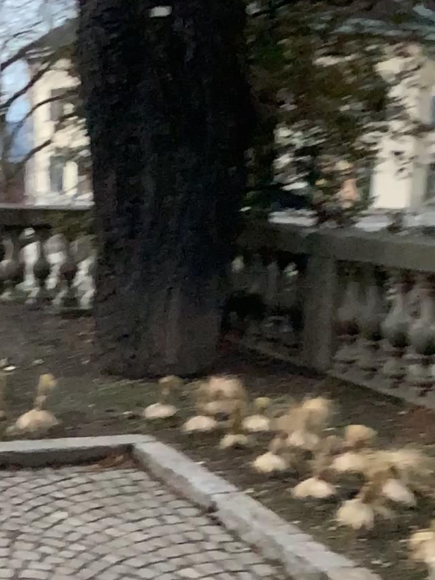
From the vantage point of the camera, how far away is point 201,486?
4.69 m

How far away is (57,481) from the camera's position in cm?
482

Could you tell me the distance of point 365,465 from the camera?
4.48m

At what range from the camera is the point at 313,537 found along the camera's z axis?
4.15 metres

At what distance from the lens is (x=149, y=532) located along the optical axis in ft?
13.9
